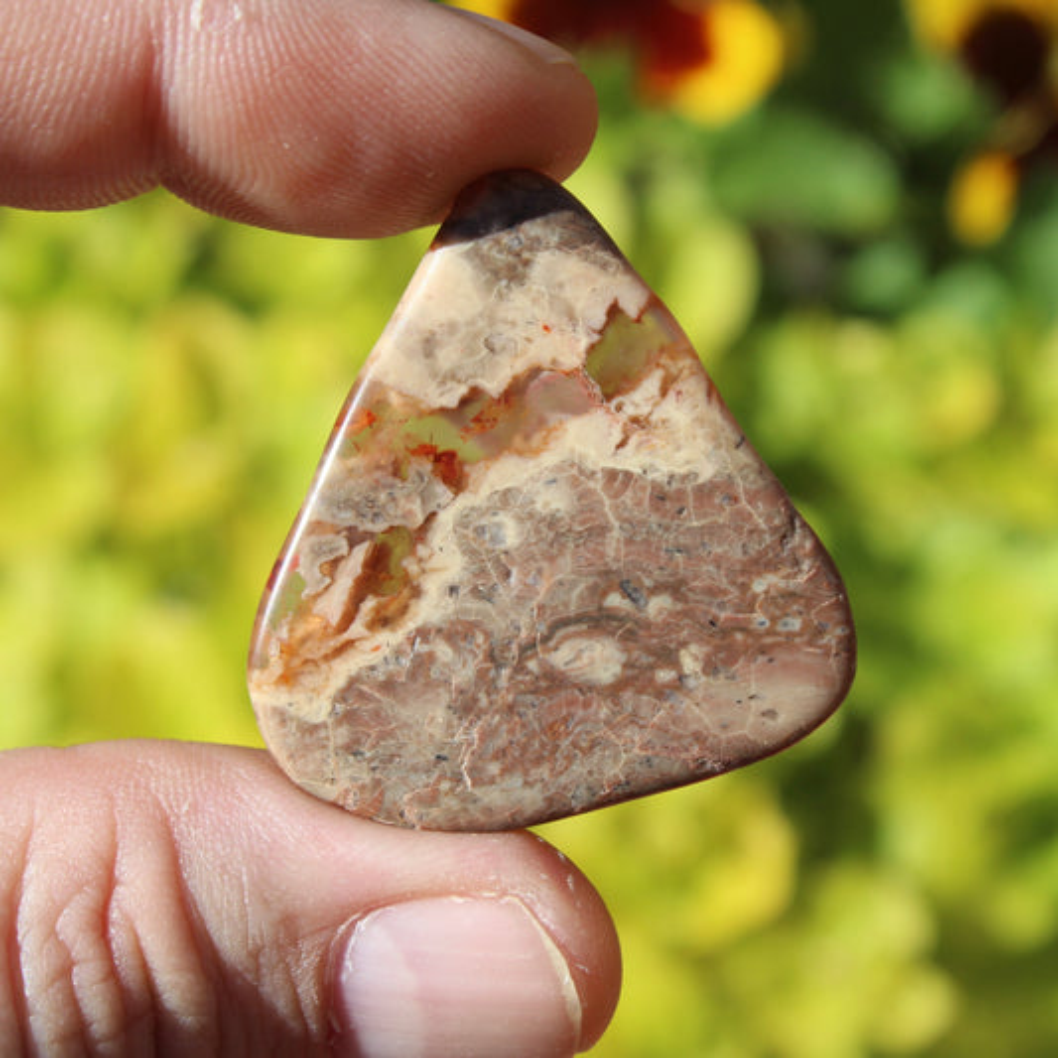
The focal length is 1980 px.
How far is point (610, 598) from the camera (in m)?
0.12
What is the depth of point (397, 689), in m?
0.11
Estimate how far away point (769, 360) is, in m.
0.15
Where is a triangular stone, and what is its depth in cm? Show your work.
Pixel: (536, 548)
Edges: (525, 822), (554, 185)
Size in the image = √((554 - 525)² + (822 - 185)²) = 638 px
True size ≈ 3.7 cm
Depth = focal length × true size / size in the image = 1980 × 3.7 / 638 = 11.5 cm
